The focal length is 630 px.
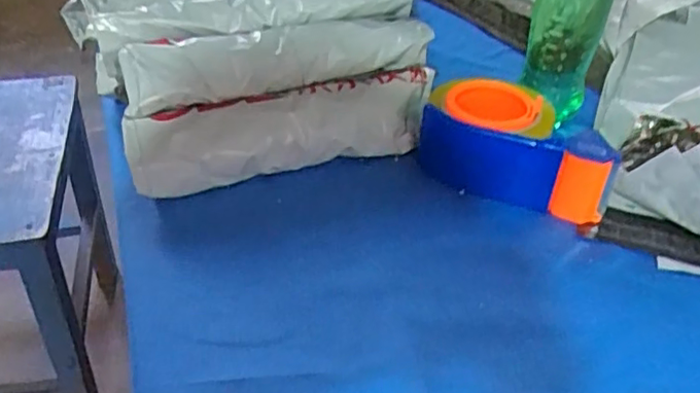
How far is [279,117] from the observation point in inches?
19.35

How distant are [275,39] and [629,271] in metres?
0.327

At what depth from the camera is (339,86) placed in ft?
1.695

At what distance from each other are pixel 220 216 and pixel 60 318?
18.91 inches

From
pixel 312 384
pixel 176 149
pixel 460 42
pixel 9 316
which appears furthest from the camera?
pixel 9 316

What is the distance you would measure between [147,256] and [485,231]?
0.809ft

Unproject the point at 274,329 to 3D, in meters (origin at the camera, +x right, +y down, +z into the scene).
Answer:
(-0.047, 0.084, 0.394)

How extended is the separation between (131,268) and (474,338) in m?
0.235

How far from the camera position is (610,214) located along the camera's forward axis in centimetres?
48.2

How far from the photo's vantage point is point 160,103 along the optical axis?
483mm

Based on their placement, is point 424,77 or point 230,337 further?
point 424,77

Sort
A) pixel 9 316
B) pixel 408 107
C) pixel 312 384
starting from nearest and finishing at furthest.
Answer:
pixel 312 384
pixel 408 107
pixel 9 316

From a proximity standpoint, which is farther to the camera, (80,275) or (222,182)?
(80,275)

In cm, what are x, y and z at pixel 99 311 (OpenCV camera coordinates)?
(-50.0, 22.9, 125.3)

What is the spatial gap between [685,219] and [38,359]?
105.7 centimetres

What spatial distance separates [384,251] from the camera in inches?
17.81

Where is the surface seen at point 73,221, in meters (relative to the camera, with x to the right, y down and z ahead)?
(-0.518, 0.047, 1.178)

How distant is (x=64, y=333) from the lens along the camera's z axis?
33.48 inches

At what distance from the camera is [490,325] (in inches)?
15.80

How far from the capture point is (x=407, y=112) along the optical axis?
1.761ft

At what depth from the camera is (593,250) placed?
0.461 meters

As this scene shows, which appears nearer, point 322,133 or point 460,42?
point 322,133

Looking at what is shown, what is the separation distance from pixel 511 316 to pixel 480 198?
0.122 m
